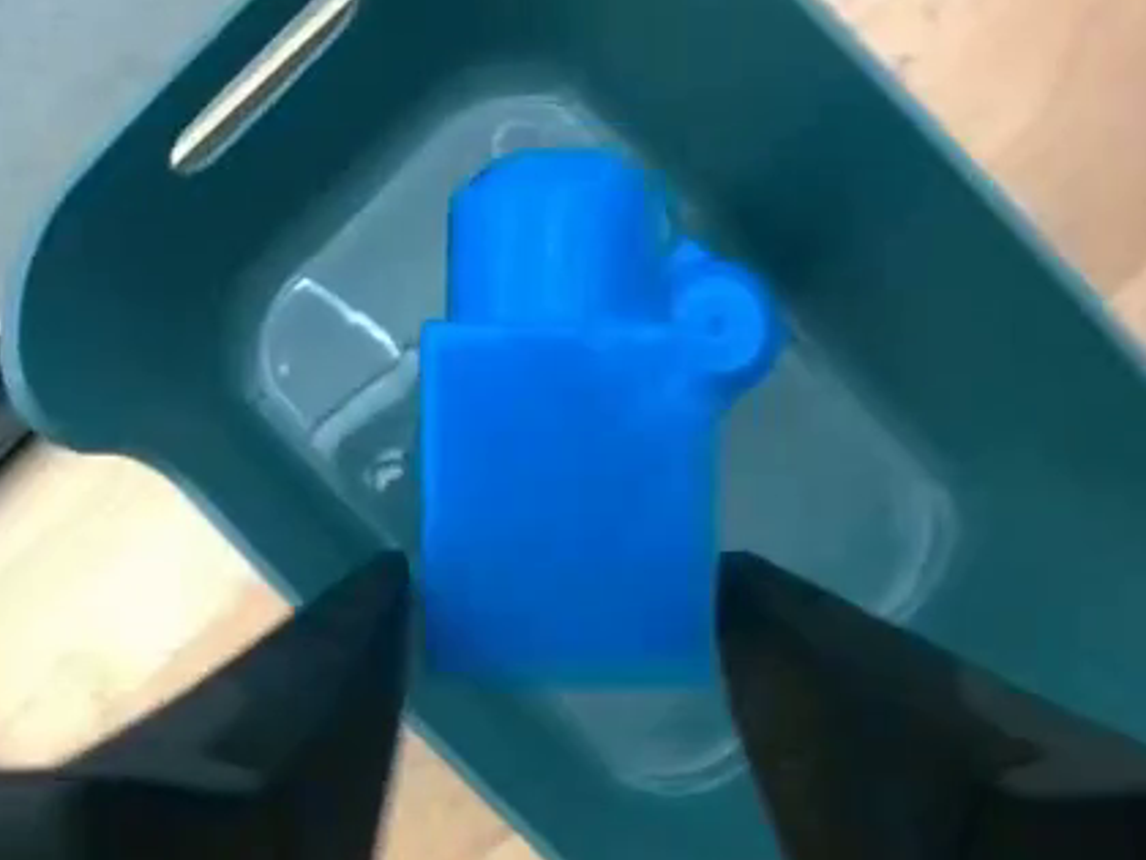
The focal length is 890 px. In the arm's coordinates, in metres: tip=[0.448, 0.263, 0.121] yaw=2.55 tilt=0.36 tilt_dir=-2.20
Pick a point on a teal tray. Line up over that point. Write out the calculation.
Teal tray: pixel (980, 473)
Where the gripper would land: (558, 605)
Error right in the image ≈ 0.114 m
Error up in the image ≈ 0.014 m
Image right, in the arm's axes = (cos(yaw), sin(yaw)) = (cos(2.55), sin(2.55)) = (-0.830, 0.558)
Image up, in the arm's axes = (-sin(yaw), cos(yaw)) = (-0.558, -0.830)
Move = error right * image right + error up * image up = 0.114 * (-0.830, 0.558) + 0.014 * (-0.558, -0.830) = (-0.102, 0.052) m
Goal = tip + move = (0.448, 0.263) + (-0.102, 0.052) = (0.346, 0.315) m
Length of the move = sqrt((-0.102)^2 + 0.052^2) = 0.114 m
Lined up before moving (within 0.02 m)? 0.114 >= 0.02, so no
